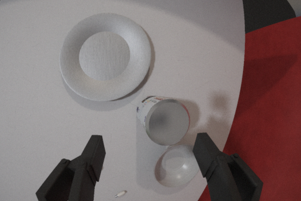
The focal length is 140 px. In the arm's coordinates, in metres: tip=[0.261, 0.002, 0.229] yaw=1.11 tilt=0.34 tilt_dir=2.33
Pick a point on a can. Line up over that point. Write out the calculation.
Can: at (163, 119)
Where the gripper would land: (134, 113)
Offset right in the image: about 0.028 m
Offset up in the image: about 0.012 m (measured parallel to the ground, though from here the point appears below the landing spot)
Image right, in the arm's axes = (cos(yaw), sin(yaw)) = (cos(1.11), sin(1.11)) = (0.445, 0.896)
Image up, in the arm's axes = (-sin(yaw), cos(yaw)) = (-0.896, 0.445)
Move = offset right * image right + offset up * image up = 0.028 * (0.445, 0.896) + 0.012 * (-0.896, 0.445) = (0.002, 0.030) m
Goal = tip + move = (0.261, 0.002) + (0.002, 0.030) = (0.263, 0.032) m
Length of the move = sqrt(0.002^2 + 0.030^2) = 0.030 m
Already lined up (within 0.02 m)? 0.030 >= 0.02, so no
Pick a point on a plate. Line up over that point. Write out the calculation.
Plate: at (104, 57)
Where the gripper would land: (134, 113)
Offset right in the image: about -0.060 m
Offset up in the image: about 0.123 m
Image right, in the arm's axes = (cos(yaw), sin(yaw)) = (cos(1.11), sin(1.11)) = (0.445, 0.896)
Image up, in the arm's axes = (-sin(yaw), cos(yaw)) = (-0.896, 0.445)
Move = offset right * image right + offset up * image up = -0.060 * (0.445, 0.896) + 0.123 * (-0.896, 0.445) = (-0.137, 0.001) m
Goal = tip + move = (0.261, 0.002) + (-0.137, 0.001) = (0.124, 0.003) m
Length of the move = sqrt((-0.137)^2 + 0.001^2) = 0.137 m
Already lined up (within 0.02 m)? 0.137 >= 0.02, so no
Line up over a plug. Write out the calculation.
Plug: at (120, 194)
Where the gripper would land: (134, 113)
Offset right in the image: about -0.044 m
Offset up in the image: about -0.215 m
Image right, in the arm's axes = (cos(yaw), sin(yaw)) = (cos(1.11), sin(1.11)) = (0.445, 0.896)
Image up, in the arm's axes = (-sin(yaw), cos(yaw)) = (-0.896, 0.445)
Move = offset right * image right + offset up * image up = -0.044 * (0.445, 0.896) + (-0.215) * (-0.896, 0.445) = (0.173, -0.135) m
Goal = tip + move = (0.261, 0.002) + (0.173, -0.135) = (0.434, -0.133) m
Length of the move = sqrt(0.173^2 + (-0.135)^2) = 0.219 m
Already lined up (within 0.02 m)? 0.219 >= 0.02, so no
